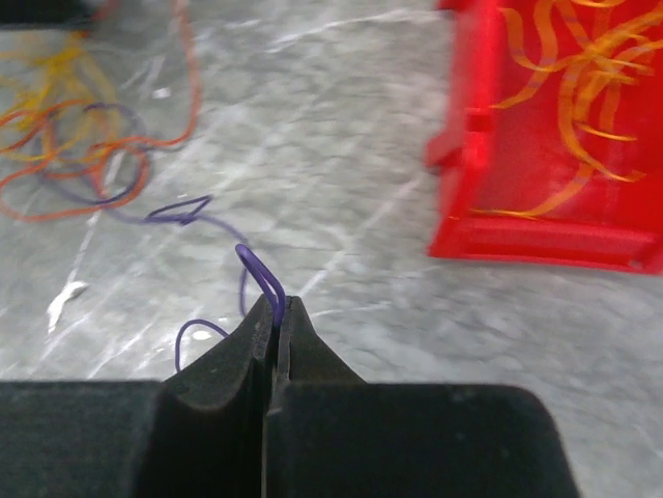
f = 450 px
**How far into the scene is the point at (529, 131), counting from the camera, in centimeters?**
25.8cm

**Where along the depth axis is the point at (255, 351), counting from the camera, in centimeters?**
9.3cm

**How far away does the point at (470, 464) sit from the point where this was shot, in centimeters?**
3.0cm

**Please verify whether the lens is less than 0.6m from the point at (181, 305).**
Yes

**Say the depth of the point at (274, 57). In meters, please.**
0.256m

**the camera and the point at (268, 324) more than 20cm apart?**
No

